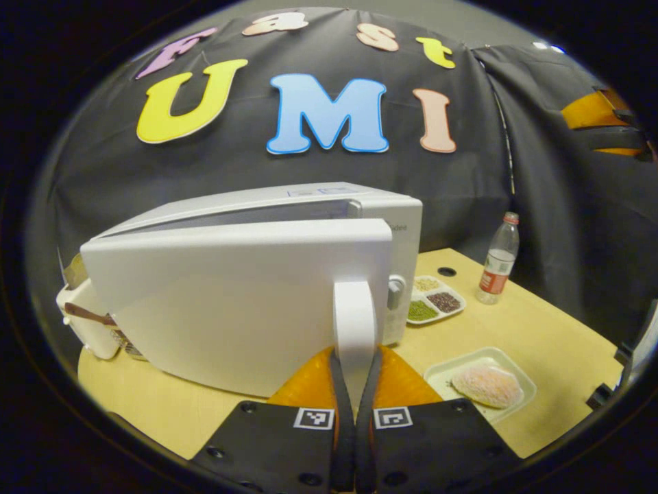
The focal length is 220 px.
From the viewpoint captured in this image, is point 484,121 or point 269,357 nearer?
point 269,357

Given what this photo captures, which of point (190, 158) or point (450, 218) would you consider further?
point (450, 218)

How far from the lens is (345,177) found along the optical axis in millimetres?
600

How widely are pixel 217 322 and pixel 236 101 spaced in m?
0.62

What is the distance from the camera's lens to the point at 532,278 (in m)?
0.60

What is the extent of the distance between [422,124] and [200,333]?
2.710ft

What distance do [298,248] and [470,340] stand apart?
15.13 inches

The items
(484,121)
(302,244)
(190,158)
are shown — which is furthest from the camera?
(484,121)

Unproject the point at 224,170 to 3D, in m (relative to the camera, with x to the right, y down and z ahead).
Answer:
(-0.279, -0.224, 0.496)

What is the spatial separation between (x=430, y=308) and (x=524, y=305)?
0.885 ft

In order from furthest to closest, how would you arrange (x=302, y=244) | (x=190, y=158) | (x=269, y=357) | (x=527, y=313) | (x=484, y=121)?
(x=484, y=121), (x=190, y=158), (x=527, y=313), (x=269, y=357), (x=302, y=244)

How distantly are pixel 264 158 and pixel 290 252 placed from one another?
50.2cm

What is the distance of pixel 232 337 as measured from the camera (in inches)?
5.91

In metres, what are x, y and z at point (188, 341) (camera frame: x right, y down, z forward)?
(-0.135, 0.098, 0.157)

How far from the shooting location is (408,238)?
9.55 inches

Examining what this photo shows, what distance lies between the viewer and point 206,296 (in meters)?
0.14

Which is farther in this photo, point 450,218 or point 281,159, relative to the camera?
point 450,218

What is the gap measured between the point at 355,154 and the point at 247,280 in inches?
22.52

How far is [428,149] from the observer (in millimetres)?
624

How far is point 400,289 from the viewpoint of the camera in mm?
266

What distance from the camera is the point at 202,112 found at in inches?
16.23

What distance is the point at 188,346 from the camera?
161 mm

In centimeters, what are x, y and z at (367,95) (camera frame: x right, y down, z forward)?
(10.1, -53.8, 51.9)
